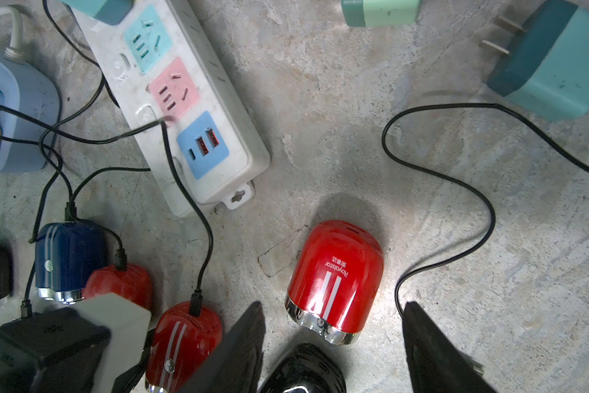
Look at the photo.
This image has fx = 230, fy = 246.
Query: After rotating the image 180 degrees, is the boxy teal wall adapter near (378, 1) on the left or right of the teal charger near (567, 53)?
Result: Right
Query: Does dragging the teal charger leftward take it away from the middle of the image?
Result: No
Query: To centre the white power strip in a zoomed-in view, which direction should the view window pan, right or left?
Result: Left
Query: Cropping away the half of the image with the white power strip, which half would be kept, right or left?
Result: Right
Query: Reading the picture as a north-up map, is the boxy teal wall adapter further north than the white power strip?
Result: Yes
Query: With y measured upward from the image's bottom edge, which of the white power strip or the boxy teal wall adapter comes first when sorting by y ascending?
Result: The white power strip
